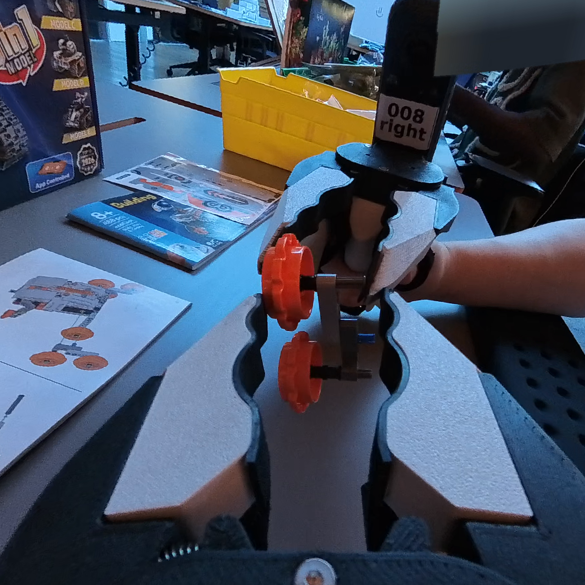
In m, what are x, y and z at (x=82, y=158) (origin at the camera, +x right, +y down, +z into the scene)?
(-0.208, -0.130, 0.400)

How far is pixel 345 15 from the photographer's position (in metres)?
1.241

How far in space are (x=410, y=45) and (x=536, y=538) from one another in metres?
0.244

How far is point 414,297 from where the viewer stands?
1.037 feet

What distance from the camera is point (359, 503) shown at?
17.4 centimetres

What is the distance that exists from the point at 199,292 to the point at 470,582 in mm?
271

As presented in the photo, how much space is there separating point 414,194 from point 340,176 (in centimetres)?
4.5

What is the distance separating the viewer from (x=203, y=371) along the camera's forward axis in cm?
9.5

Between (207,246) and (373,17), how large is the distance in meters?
3.843

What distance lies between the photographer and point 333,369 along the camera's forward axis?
160 mm

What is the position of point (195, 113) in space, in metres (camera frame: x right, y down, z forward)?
(-0.179, -0.334, 0.749)

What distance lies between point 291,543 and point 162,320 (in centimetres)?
16.5

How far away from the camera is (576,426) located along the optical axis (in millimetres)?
215

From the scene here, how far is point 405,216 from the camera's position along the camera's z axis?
18.7 cm

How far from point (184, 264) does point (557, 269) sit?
320mm

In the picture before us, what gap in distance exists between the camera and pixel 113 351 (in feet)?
0.749

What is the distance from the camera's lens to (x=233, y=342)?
4.16 inches

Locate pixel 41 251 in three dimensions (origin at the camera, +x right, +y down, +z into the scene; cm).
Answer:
(-18.7, -2.8, 29.7)
